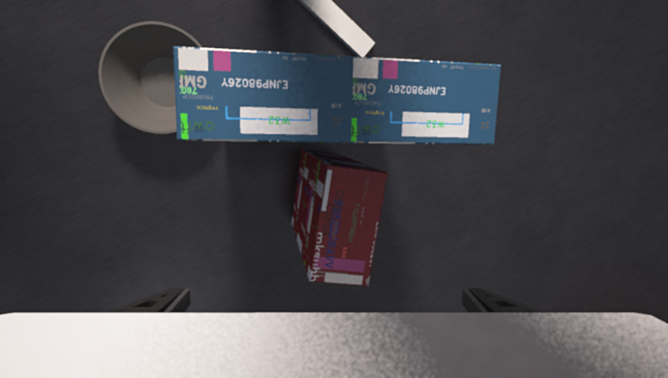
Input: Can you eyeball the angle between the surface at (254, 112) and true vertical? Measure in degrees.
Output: 90 deg
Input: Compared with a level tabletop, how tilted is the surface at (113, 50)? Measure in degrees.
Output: 55 deg
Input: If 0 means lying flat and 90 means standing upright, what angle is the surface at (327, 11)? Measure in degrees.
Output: 0 deg
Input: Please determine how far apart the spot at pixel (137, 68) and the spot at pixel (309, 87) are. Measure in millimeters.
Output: 265 millimeters
